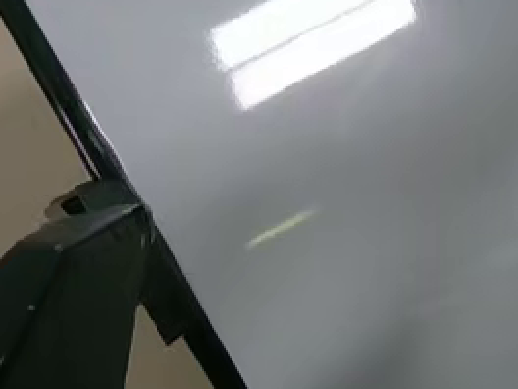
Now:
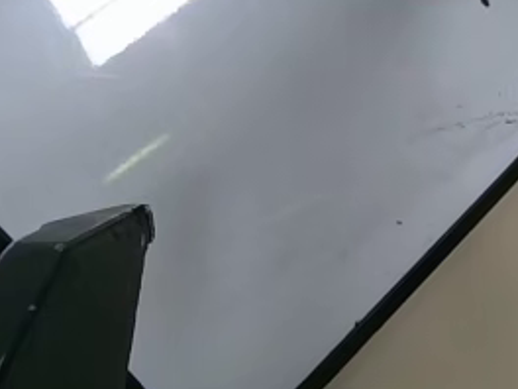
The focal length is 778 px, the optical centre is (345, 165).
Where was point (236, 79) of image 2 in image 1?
[513, 285]
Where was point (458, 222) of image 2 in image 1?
out of view
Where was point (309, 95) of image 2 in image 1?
out of view
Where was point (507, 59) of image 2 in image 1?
out of view
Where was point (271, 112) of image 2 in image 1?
out of view
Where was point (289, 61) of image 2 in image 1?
out of view
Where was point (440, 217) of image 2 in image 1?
out of view
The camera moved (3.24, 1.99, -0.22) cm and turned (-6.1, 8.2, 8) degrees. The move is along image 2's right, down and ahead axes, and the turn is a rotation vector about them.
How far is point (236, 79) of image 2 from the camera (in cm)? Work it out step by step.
Match in image 1: (513, 285)
Lens distortion: small
Corrected for the turn = (513, 285) rotated by (6.1, -8.2, -8) degrees = (407, 184)
Parallax in x = 407 - 236 = 171 px
Pixels from centre = 407 - 345 = 62 px
Depth = (focal length × move right - pixels from centre × move ahead) / parallax = (778 × 3.24 - 62 × (-0.22)) / 171 = (2520.72 - (-13.64)) / 171 = 2534.36 / 171 = 14.8 cm
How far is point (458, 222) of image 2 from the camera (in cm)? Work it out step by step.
Match in image 1: out of view, so can't triangulate
Depth by eye ≈ 16.5 cm
